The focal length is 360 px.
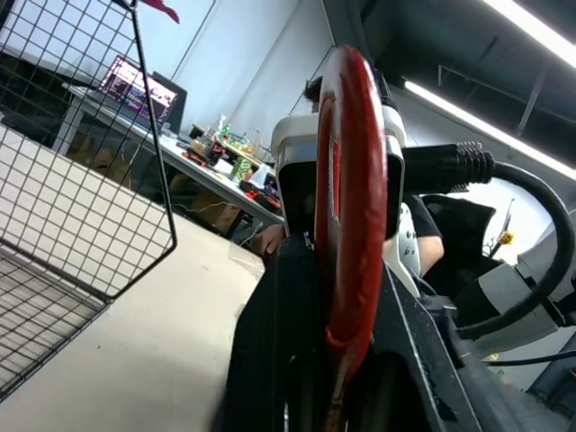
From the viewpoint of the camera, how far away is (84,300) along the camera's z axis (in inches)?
10.74

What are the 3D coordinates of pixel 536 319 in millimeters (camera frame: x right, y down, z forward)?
(191, 80, 274)

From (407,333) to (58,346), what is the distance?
9.33 inches

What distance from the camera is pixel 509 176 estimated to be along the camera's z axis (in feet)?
0.470

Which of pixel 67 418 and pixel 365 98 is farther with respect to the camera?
pixel 67 418

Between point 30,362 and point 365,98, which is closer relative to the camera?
point 365,98

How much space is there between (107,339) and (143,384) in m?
0.045

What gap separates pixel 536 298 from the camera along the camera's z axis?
0.162 m

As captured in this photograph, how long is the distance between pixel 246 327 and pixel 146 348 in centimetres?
23.4

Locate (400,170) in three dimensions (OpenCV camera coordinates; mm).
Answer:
(38, -16, 124)

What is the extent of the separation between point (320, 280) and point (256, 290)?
0.013 metres

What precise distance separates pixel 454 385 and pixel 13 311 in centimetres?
26.5

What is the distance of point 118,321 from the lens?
27.2 centimetres

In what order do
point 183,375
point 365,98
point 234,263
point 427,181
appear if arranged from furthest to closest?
point 234,263, point 183,375, point 427,181, point 365,98

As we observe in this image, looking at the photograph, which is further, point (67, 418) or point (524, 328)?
point (524, 328)

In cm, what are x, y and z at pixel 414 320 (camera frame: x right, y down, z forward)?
(2.3, 1.9, 6.6)

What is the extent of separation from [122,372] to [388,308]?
22.5 centimetres

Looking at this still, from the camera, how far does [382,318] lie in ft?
0.208

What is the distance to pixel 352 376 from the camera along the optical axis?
0.061m

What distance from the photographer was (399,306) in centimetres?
6.7

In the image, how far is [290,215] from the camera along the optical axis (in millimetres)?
156

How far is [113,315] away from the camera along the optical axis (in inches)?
10.87

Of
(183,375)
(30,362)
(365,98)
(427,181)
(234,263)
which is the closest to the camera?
(365,98)
